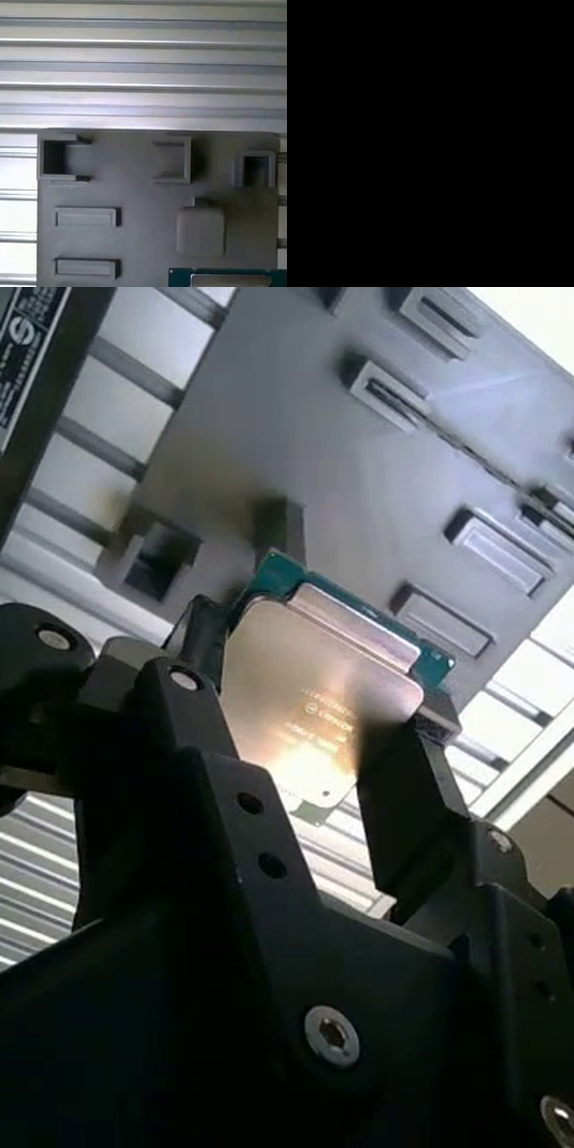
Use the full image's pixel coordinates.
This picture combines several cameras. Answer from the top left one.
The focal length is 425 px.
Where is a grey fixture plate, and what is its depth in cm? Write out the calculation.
Location: (158, 175)
Endpoints: (38, 241), (275, 244)
Span in the image = √((275 - 38)² + (244 - 241)²) = 237 px
Physical span ≈ 21.5 cm
Distance from the camera = focal length × physical span / span in the image = 425 × 21.5 / 237 = 38.6 cm
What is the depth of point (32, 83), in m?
0.39
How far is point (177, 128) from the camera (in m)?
0.39
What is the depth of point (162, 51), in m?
0.38
